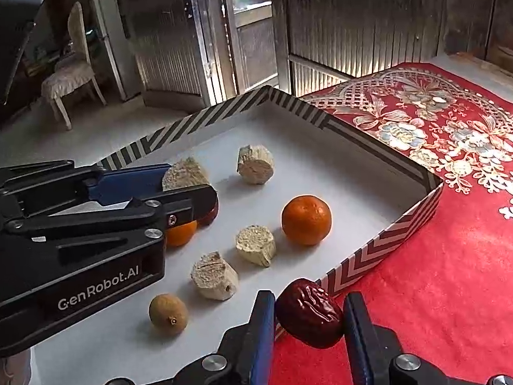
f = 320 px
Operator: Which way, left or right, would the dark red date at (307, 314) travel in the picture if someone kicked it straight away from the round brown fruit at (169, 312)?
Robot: right
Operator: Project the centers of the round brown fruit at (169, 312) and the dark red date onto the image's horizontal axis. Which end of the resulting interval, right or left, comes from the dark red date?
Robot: right
